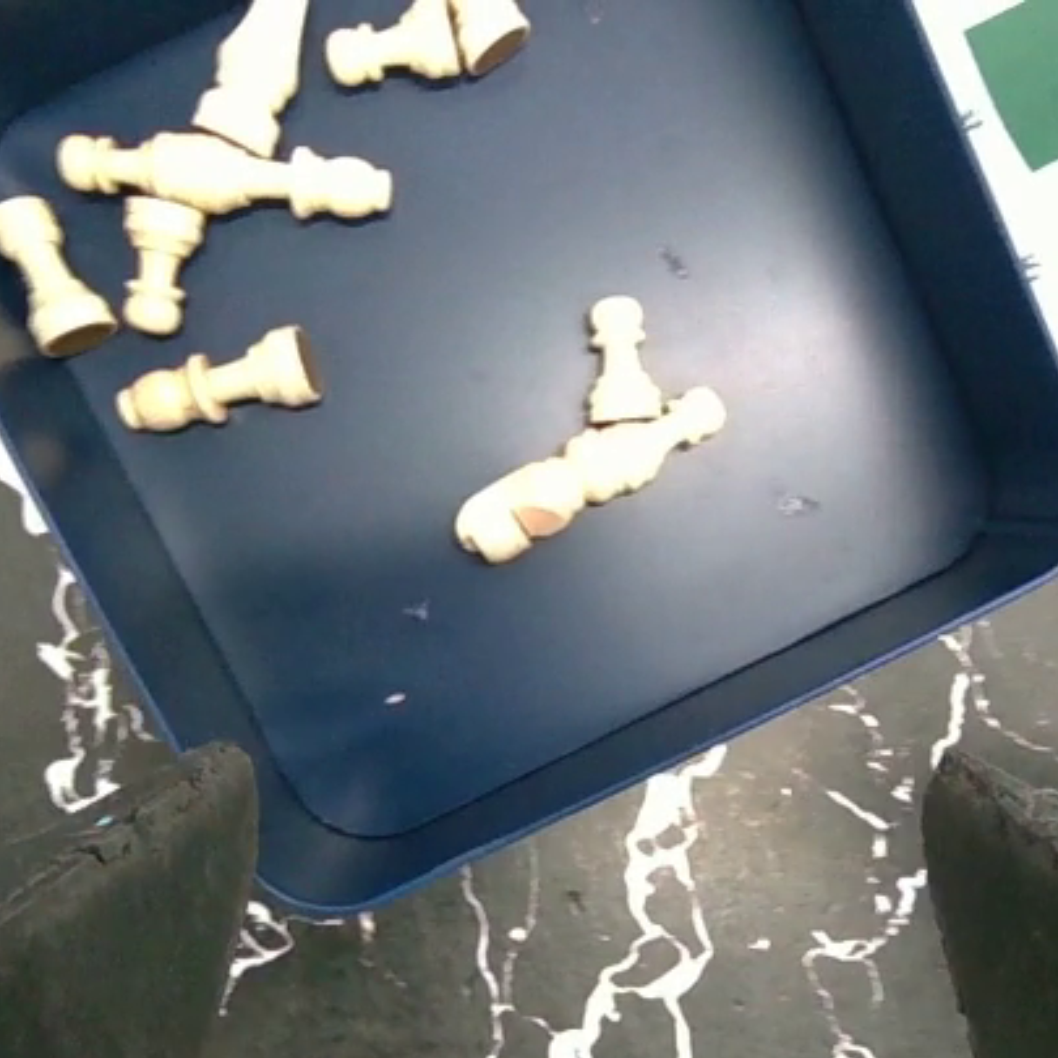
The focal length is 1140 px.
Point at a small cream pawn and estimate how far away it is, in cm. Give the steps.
Location: (66, 320)
Edge pixels: (0, 204), (86, 348)
Size in the image = sqrt((86 - 0)^2 + (348 - 204)^2) = 168 px
Real size ≈ 3.4 cm
Depth = focal length * real size / size in the image = 1140 * 3.4 / 168 = 23.1 cm
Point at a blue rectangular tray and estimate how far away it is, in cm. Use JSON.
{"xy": [704, 158], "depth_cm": 25.7}
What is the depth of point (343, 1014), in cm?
27.9
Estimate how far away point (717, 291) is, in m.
0.260
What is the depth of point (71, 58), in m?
0.234
